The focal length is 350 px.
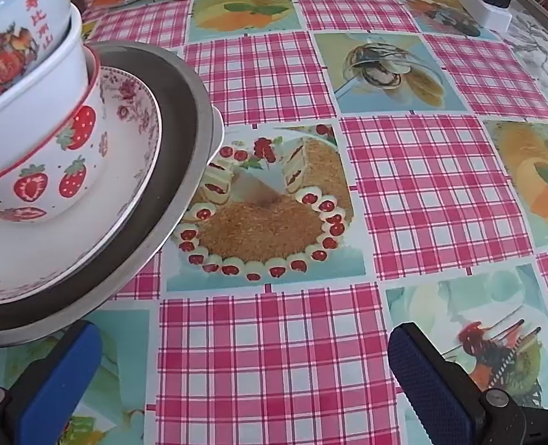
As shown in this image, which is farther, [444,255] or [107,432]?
[444,255]

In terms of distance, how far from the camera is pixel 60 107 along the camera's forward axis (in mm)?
121

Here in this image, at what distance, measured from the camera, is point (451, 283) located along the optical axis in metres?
0.185

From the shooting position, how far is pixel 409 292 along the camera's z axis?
183mm

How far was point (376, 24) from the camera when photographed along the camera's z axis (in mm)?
310

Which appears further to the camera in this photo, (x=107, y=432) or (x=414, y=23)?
(x=414, y=23)

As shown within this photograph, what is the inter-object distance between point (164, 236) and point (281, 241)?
3.09 inches

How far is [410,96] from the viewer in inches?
10.15

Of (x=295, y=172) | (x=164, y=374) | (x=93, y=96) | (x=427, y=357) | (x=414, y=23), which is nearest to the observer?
(x=427, y=357)

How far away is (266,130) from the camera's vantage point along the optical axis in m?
0.242

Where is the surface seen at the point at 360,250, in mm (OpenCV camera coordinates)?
(51, 16, 197)

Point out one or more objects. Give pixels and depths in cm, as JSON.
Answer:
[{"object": "metal plate", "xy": [180, 142], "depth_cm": 17.4}]

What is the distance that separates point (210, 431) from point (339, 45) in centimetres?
32.1

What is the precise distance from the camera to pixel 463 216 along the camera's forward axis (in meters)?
0.205

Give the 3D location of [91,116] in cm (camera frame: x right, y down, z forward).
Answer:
(-8.7, -5.2, 14.4)

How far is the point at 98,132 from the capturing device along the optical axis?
0.516ft

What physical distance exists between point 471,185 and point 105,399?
0.271 metres

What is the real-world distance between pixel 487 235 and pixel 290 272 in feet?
0.443
